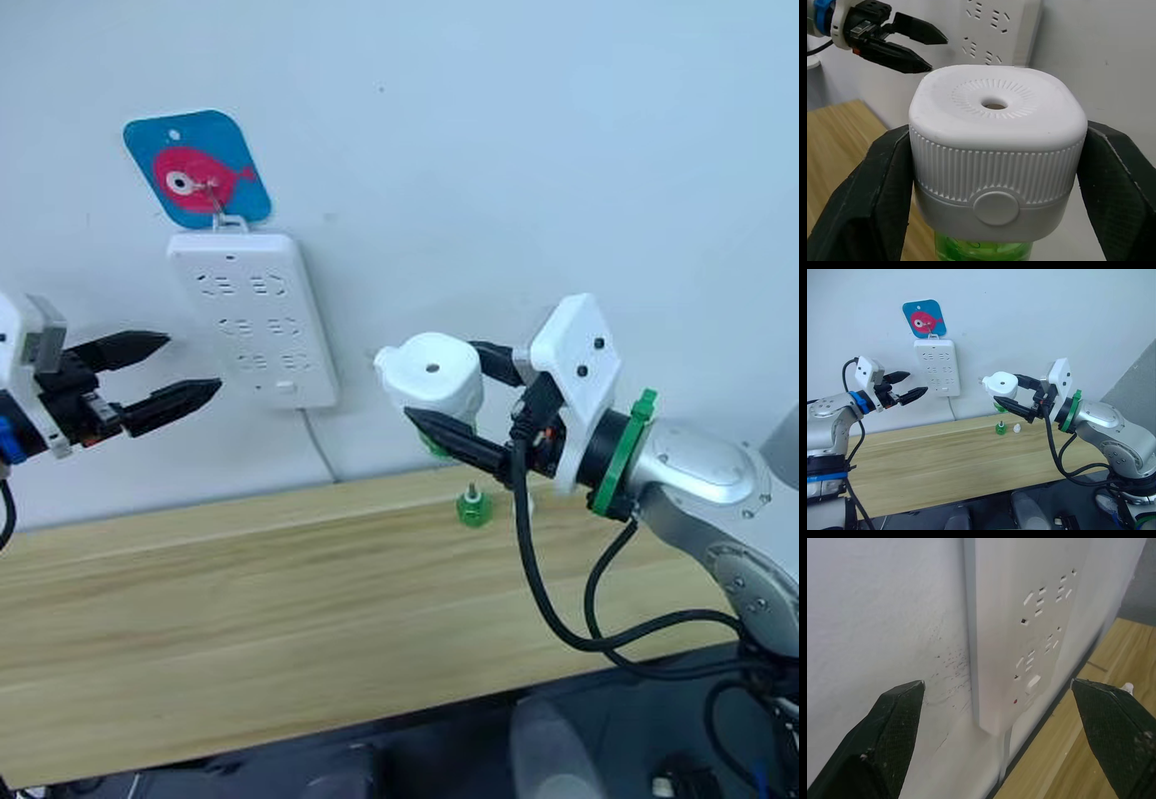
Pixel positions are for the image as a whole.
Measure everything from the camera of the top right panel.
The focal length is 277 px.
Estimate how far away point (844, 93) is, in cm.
85.2
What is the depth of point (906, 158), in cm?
8.3
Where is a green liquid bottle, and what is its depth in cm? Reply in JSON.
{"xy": [983, 253], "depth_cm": 9.0}
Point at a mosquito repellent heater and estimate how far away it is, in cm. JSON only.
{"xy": [996, 133], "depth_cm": 7.2}
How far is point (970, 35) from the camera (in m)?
0.29
